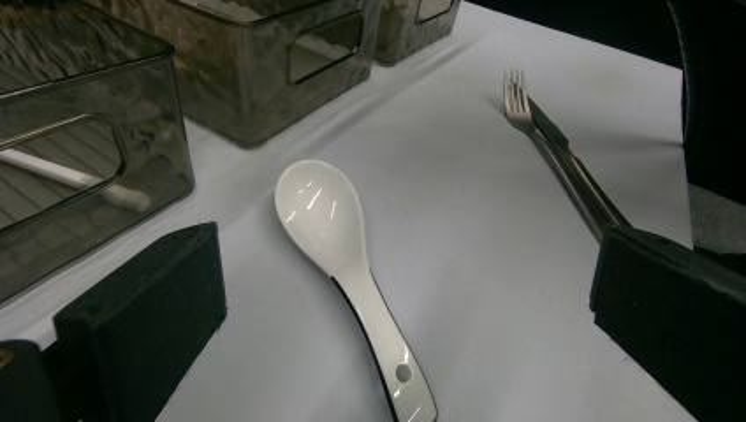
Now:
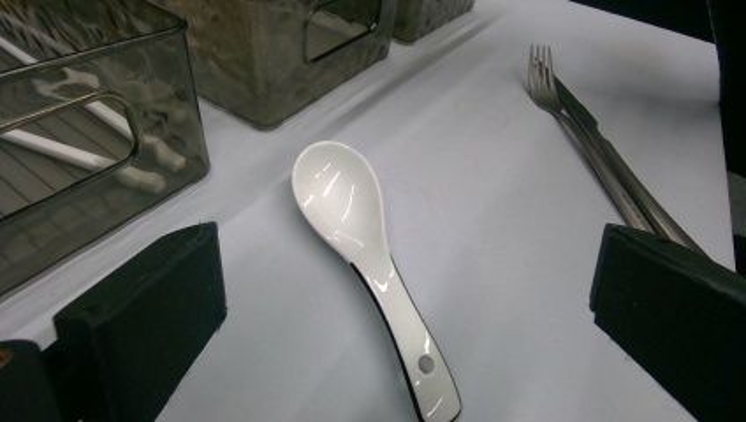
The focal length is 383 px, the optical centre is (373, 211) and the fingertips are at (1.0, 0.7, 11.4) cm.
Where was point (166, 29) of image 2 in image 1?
[153, 55]
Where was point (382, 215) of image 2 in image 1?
[362, 230]
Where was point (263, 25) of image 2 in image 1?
[247, 49]
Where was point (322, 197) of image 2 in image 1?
[304, 213]
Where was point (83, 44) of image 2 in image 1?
[72, 67]
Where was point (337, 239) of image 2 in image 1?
[318, 254]
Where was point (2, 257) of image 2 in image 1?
out of view
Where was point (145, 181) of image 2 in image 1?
[130, 199]
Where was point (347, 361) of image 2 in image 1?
[330, 369]
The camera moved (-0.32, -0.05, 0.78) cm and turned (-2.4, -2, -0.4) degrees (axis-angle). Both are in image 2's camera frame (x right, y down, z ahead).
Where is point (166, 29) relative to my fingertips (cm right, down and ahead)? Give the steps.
In image 1: (153, 55)
Lens distortion: small
Corrected for the turn = (153, 55) rotated by (2.4, 2, 0.4) degrees = (168, 38)
Disparity in y = 38 - 29 = 9 px, too small to triangulate
Depth by eye ≈ 14.6 cm
Right of the camera = (x - centre x) × depth / focal length = (166 - 373) × 14.6 / 383 = -7.9 cm
Down from the camera = (y - centre y) × depth / focal length = (29 - 211) × 14.6 / 383 = -6.9 cm
Offset = (right, down, depth) - fingertips = (-7.9, -6.9, 14.6) - (1.0, 0.7, 11.4) = (-8.9, -7.6, 3.2) cm
Would the fingertips close on that exact spot? no
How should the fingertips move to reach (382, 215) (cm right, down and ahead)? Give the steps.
In image 1: (362, 230)
Lens distortion: small
Corrected for the turn = (362, 230) rotated by (2.4, 2, 0.4) degrees = (375, 214)
Disparity in x = 375 - 382 = -7 px, too small to triangulate
Depth by eye ≈ 19.1 cm
Right of the camera = (x - centre x) × depth / focal length = (382 - 373) × 19.1 / 383 = 0.4 cm
Down from the camera = (y - centre y) × depth / focal length = (215 - 211) × 19.1 / 383 = 0.2 cm
Offset = (right, down, depth) - fingertips = (0.4, 0.2, 19.1) - (1.0, 0.7, 11.4) = (-0.6, -0.5, 7.7) cm
Would the fingertips close on that exact spot? no
